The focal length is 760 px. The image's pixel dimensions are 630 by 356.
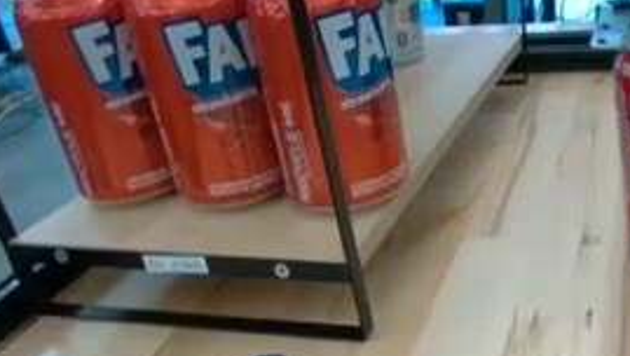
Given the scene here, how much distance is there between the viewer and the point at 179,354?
40.9cm

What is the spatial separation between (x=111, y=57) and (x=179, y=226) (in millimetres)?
93

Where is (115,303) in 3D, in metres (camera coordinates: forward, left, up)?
(0.468, 0.112, -0.074)

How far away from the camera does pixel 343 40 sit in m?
0.368

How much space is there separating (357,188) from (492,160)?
217 millimetres

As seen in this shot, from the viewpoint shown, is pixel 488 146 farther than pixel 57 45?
Yes

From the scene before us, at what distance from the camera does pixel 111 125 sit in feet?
1.461

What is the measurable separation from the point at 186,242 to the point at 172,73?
0.281ft

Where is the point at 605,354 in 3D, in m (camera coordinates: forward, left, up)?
(0.337, -0.137, -0.083)

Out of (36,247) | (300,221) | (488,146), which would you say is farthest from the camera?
(488,146)

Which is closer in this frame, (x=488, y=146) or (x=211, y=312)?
(x=211, y=312)

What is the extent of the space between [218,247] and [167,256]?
2.8cm

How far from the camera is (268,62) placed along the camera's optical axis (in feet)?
1.271

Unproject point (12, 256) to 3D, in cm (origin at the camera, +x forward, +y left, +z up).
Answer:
(46.4, 16.4, -4.6)

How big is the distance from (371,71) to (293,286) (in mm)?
135

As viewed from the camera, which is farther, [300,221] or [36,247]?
[36,247]

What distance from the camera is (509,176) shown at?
0.542 m

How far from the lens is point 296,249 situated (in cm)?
38.8

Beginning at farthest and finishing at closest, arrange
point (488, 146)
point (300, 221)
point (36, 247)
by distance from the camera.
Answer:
1. point (488, 146)
2. point (36, 247)
3. point (300, 221)

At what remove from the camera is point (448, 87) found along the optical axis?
0.581 metres

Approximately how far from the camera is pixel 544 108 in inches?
26.21

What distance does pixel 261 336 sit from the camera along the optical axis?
0.409 metres

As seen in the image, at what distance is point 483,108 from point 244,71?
13.41 inches
